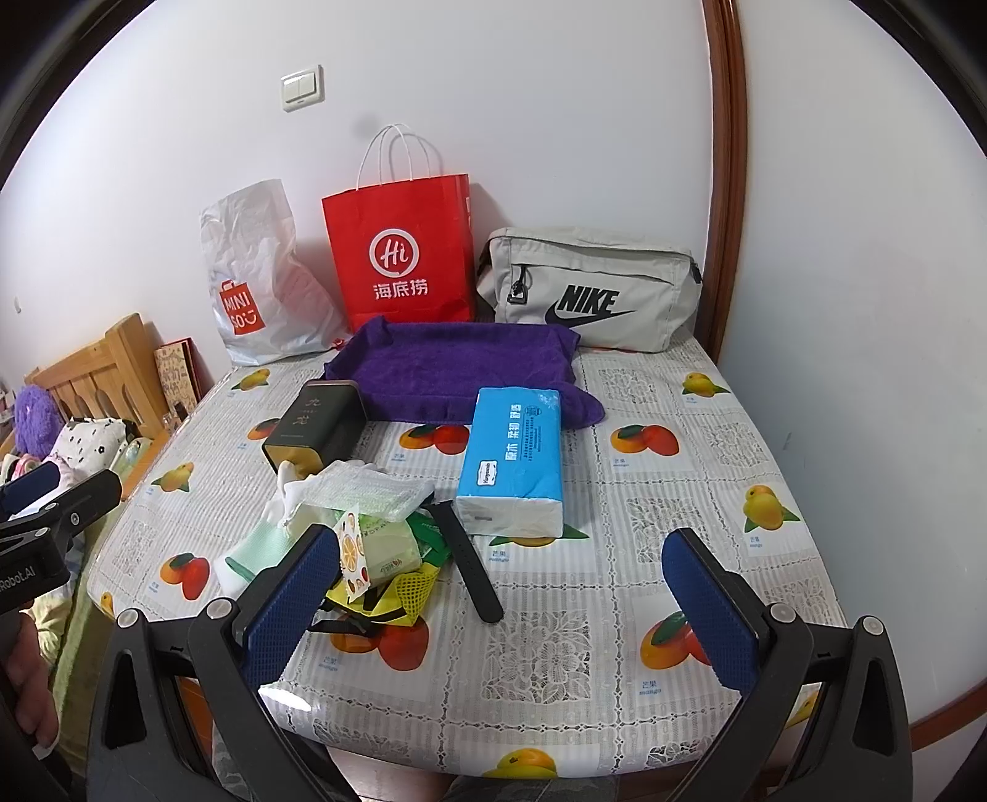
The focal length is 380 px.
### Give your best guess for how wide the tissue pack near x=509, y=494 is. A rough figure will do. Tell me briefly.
roughly 8 cm

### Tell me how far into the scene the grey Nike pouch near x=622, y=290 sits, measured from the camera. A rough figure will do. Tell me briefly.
The grey Nike pouch near x=622, y=290 sits about 54 cm away.

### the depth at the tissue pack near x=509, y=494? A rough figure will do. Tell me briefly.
I'd estimate 30 cm.

